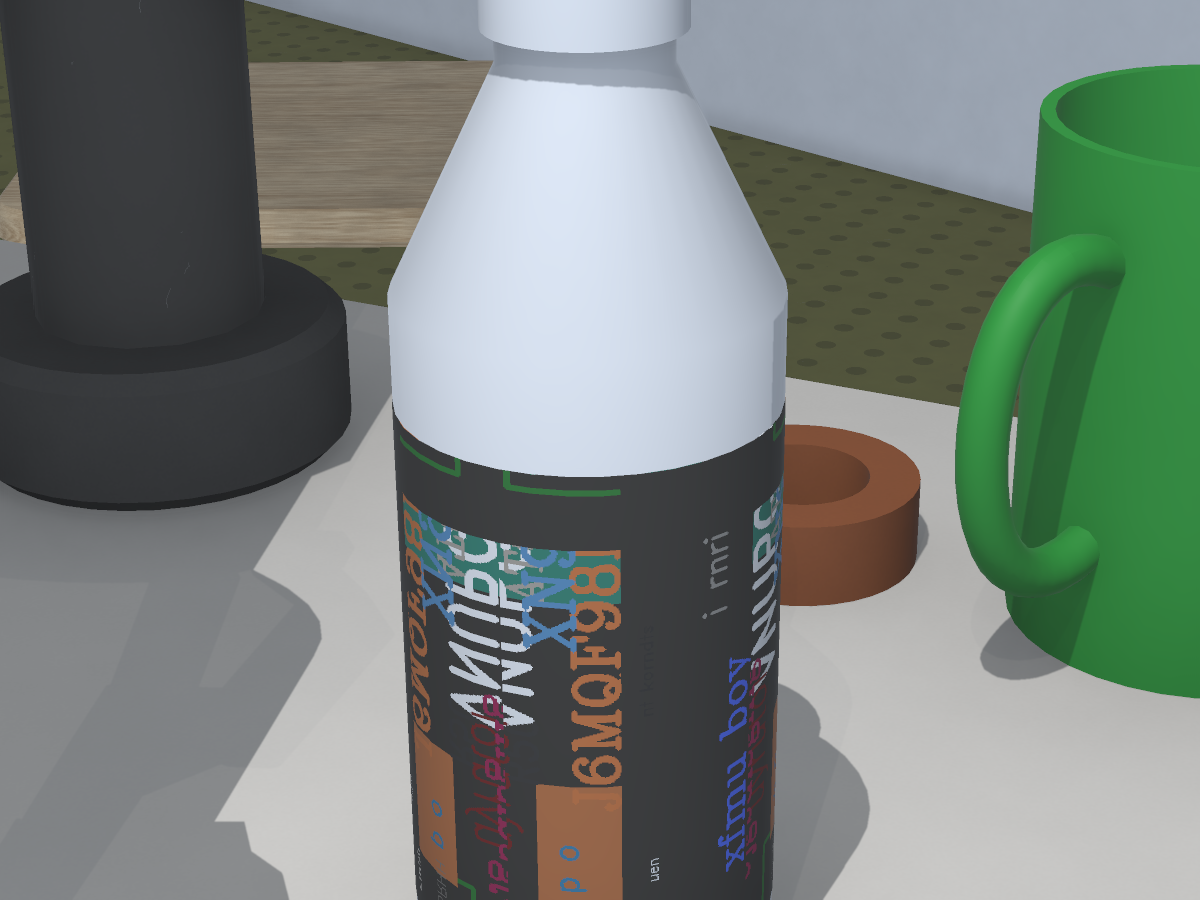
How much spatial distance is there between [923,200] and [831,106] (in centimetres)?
23.5

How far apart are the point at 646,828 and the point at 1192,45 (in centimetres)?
266.0

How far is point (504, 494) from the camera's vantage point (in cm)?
32.9

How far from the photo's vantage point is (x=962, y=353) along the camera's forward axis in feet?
8.707

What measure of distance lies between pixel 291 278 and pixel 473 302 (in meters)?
0.279

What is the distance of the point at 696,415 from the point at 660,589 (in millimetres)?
27

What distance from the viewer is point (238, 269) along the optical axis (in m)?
0.560

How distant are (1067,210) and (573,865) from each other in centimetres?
17.5

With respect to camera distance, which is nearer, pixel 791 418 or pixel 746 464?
pixel 746 464

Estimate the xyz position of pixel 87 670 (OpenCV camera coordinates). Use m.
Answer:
(-0.106, 0.046, 0.483)

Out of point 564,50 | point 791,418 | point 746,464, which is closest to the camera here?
point 564,50

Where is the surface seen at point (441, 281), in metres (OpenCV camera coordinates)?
(-0.022, -0.024, 0.328)

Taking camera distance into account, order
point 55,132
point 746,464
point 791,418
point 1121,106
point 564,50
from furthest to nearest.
point 791,418 → point 55,132 → point 1121,106 → point 746,464 → point 564,50

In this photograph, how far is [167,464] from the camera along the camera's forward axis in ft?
1.783

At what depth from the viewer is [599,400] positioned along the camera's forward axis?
0.321 meters

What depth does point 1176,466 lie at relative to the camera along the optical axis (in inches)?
17.74

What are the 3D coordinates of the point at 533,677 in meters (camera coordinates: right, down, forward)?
(-0.010, 0.033, 0.340)

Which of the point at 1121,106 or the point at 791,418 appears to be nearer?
the point at 1121,106

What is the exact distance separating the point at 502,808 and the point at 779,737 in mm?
116

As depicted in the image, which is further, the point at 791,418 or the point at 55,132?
the point at 791,418

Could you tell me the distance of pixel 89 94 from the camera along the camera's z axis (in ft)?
1.727

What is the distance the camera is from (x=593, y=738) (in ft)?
1.126

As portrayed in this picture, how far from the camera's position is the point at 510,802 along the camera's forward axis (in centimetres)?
35.1
